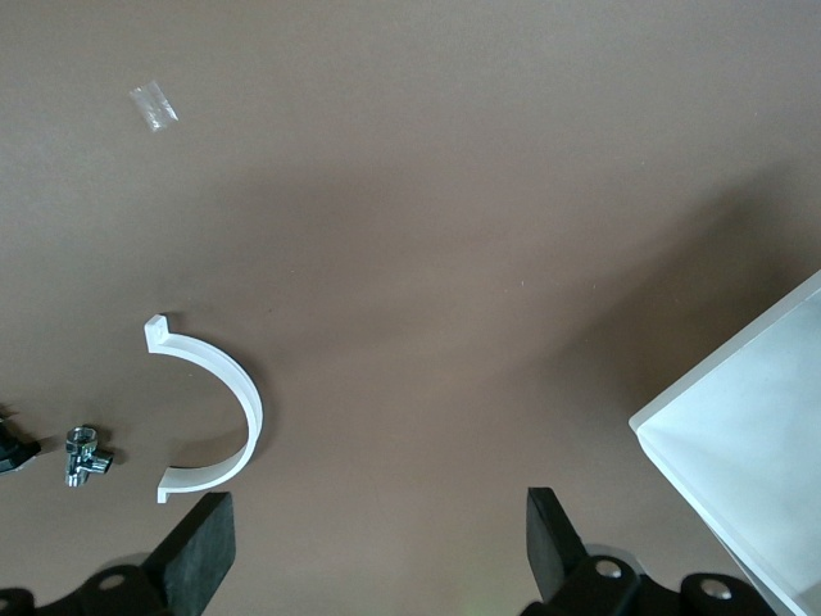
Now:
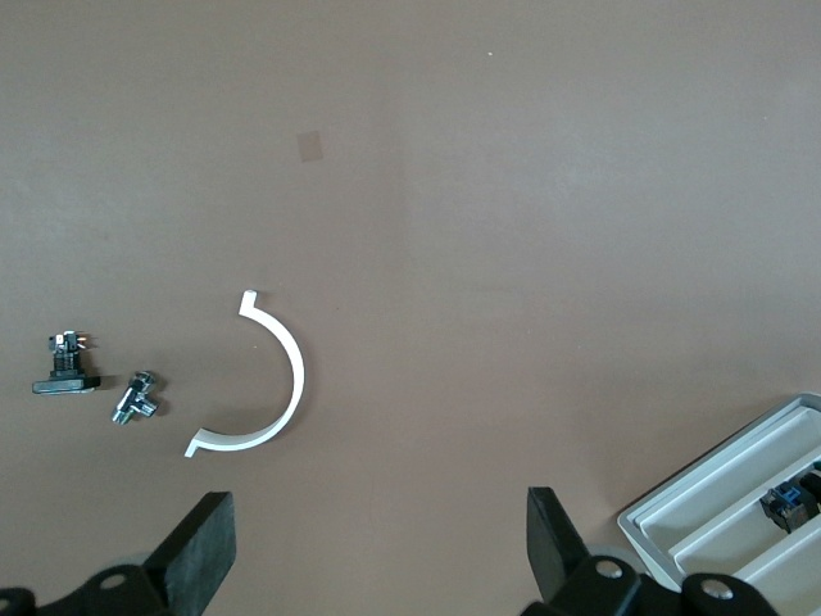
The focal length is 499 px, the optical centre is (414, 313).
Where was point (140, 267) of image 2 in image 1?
[17, 318]
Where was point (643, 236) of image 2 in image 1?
[670, 111]
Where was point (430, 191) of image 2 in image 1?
[342, 126]
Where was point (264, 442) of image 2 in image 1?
[241, 469]
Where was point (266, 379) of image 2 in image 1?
[217, 404]
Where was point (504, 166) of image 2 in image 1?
[440, 57]
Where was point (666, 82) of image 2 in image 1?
out of view
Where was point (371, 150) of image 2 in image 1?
[240, 88]
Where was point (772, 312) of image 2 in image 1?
out of view
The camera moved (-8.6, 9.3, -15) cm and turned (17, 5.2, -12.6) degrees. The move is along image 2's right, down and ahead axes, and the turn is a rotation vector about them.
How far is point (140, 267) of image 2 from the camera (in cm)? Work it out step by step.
Match in image 1: (17, 318)
Lens distortion: small
With the camera's turn undone = (17, 318) rotated by (-17, -5.2, 12.6) degrees = (-80, 372)
Parallax in x = -80 − 140 = -220 px
Pixels from centre = -80 − 414 = -494 px
Depth = (focal length × move right − pixels from centre × move ahead) / parallax = (499 × (-8.6) − (-494) × (-15)) / (-220) = (-4291.4 − 7410) / (-220) = -11701.4 / (-220) = 53.2 cm
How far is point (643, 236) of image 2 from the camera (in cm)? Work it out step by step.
Match in image 1: (670, 111)
Lens distortion: small
With the camera's turn undone = (670, 111) rotated by (-17, -5.2, 12.6) degrees = (622, 322)
Parallax in y = 322 − 236 = 86 px
Pixels from centre = 322 − 313 = 9 px
Depth = (focal length × move down − pixels from centre × move ahead) / parallax = (499 × 9.3 − 9 × (-15)) / 86 = (4640.7 − (-135)) / 86 = 4775.7 / 86 = 55.5 cm
